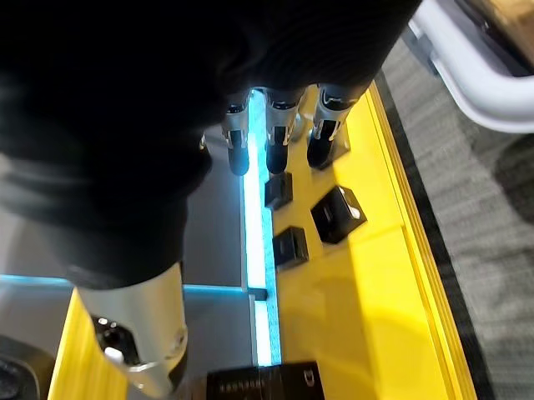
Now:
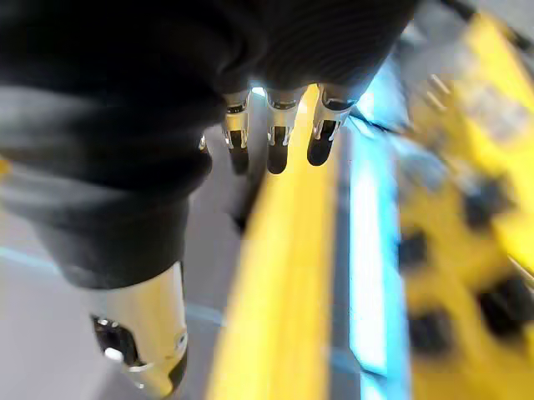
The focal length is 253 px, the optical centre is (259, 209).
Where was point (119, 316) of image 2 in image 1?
on the gripper
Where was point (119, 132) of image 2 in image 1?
on the gripper
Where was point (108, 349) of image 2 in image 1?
on the gripper
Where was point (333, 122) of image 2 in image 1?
on the gripper
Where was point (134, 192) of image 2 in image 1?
on the gripper
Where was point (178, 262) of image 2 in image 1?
on the gripper
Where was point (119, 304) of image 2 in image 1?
on the gripper
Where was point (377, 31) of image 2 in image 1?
on the gripper
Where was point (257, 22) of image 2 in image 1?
on the gripper
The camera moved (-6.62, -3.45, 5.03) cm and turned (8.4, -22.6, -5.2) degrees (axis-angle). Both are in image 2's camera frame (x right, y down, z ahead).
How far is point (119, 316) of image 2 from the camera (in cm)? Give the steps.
Same point in image 1: it moves with the camera, so can't triangulate
Estimated depth ≈ 7.9 cm
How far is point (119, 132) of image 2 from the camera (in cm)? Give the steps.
Same point in image 1: it moves with the camera, so can't triangulate
Estimated depth ≈ 4.9 cm
